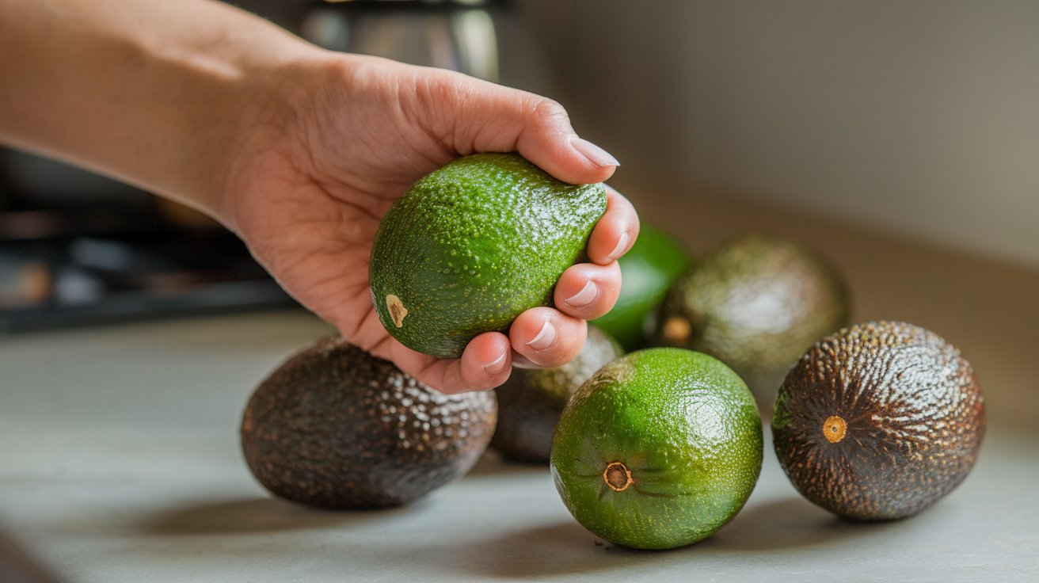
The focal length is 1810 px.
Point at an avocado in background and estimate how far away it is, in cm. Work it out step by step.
Position in the image: (359, 429)
Edge pixels: (241, 425), (489, 437)
Apparent size = √((489 - 241)² + (437 - 425)²) = 248 px
Physical size ≈ 9.4 cm
Depth = focal length × physical size / apparent size = 1810 × 9.4 / 248 = 68.6 cm
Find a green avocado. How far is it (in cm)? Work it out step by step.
Position in the image: (477, 249)
Edge pixels: (377, 310), (602, 185)
Apparent size = √((602 - 377)² + (310 - 185)²) = 257 px
Physical size ≈ 8.8 cm
Depth = focal length × physical size / apparent size = 1810 × 8.8 / 257 = 62.0 cm
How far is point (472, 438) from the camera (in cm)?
69.0
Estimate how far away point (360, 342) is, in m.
0.70
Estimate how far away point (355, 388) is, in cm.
68.1
